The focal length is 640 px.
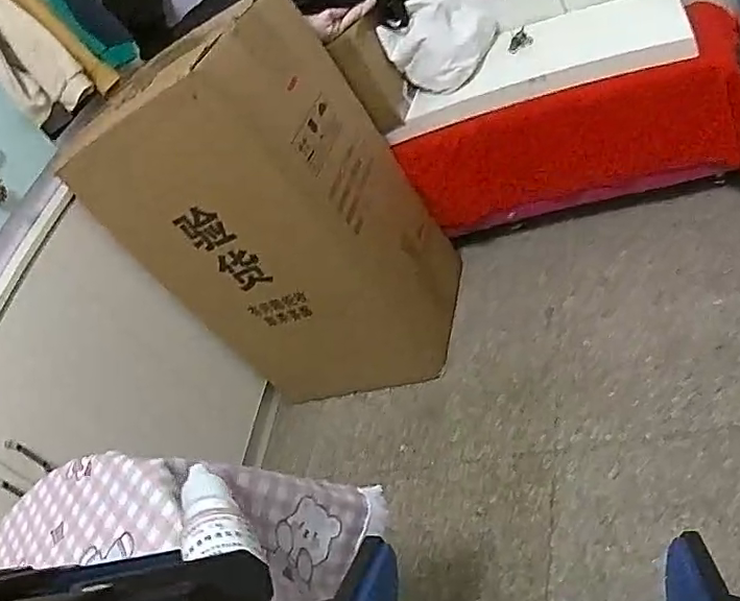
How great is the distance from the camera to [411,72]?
4.585 ft

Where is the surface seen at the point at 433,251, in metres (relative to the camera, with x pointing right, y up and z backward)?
(0.143, 0.110, -1.460)

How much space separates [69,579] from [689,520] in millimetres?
981

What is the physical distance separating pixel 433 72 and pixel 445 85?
3.9 centimetres

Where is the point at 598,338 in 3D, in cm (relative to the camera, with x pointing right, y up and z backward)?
(45.6, -7.3, -123.3)

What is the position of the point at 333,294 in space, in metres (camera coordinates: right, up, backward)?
(-0.072, 0.012, -1.273)

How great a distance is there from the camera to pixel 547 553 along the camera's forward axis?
1000mm

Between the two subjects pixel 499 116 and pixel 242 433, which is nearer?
pixel 499 116

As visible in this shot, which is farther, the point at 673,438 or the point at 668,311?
the point at 668,311

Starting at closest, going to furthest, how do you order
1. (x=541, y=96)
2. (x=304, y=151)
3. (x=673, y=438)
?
(x=673, y=438)
(x=304, y=151)
(x=541, y=96)

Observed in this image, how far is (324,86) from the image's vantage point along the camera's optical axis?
120.2cm

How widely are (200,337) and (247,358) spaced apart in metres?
0.126

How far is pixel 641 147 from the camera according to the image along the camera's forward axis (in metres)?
1.242

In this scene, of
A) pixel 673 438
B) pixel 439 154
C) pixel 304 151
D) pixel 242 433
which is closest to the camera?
pixel 673 438

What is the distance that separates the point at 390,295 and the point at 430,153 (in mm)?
341

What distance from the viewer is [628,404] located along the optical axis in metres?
1.094

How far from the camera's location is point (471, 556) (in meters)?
1.077

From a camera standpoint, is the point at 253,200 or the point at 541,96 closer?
the point at 253,200

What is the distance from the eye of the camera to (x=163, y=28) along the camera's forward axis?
1394 millimetres

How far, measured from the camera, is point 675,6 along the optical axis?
46.84 inches

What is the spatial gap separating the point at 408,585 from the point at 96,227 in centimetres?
93.8

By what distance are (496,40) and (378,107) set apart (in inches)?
13.92

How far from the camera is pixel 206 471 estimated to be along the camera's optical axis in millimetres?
545
